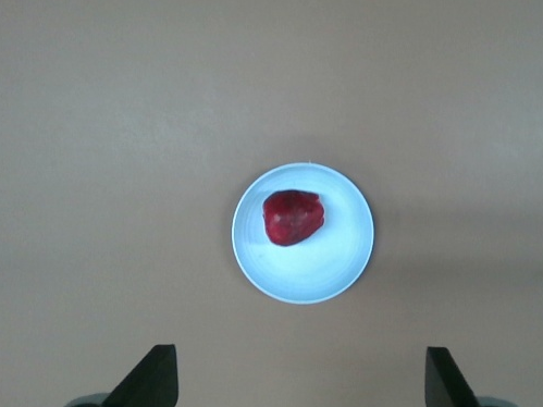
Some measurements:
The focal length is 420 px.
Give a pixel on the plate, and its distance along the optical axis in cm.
column 334, row 262, 61.8 cm
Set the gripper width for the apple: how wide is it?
7.7 cm
